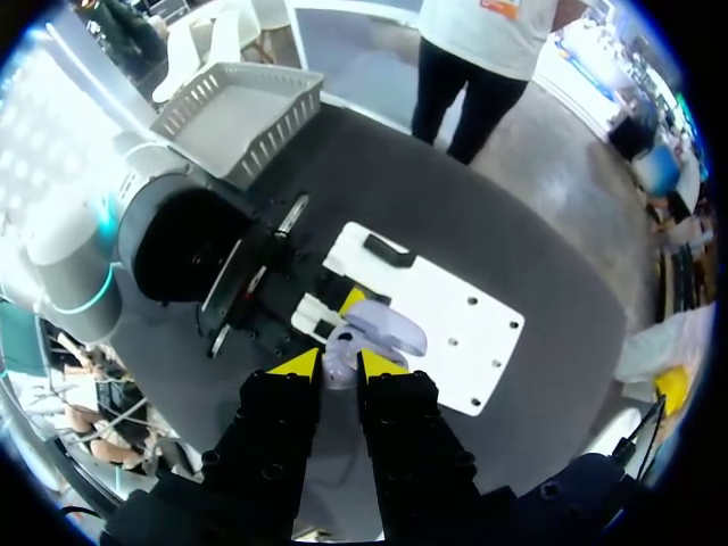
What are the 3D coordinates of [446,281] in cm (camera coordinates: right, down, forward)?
(12.4, 2.1, 29.4)

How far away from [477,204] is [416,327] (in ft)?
0.924

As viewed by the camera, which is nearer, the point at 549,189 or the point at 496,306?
the point at 496,306

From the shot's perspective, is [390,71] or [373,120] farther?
[390,71]

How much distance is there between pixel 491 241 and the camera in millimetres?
304

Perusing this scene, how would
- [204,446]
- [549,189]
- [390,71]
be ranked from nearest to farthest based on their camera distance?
[204,446], [549,189], [390,71]

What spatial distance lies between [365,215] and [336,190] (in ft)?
0.189

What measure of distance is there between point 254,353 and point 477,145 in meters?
0.987

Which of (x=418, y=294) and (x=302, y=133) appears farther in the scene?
(x=302, y=133)

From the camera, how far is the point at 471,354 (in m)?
0.272

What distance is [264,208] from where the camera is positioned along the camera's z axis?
1.099 ft

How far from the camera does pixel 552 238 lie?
0.296 metres

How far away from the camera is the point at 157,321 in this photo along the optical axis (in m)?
0.312

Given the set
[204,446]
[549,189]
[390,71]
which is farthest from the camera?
[390,71]

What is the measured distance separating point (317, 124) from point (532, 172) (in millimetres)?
1410

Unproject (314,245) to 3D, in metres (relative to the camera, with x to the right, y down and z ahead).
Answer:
(-0.047, -0.027, 0.320)

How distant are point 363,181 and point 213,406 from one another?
1.352ft

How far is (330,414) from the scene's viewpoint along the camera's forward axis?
0.277m

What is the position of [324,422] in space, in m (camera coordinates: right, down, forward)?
(-0.034, 0.213, 0.275)

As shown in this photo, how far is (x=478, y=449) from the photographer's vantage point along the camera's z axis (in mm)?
244

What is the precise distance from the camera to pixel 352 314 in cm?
11.7

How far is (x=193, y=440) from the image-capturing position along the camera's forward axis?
0.873ft

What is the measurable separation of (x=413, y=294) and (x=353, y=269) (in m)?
0.082
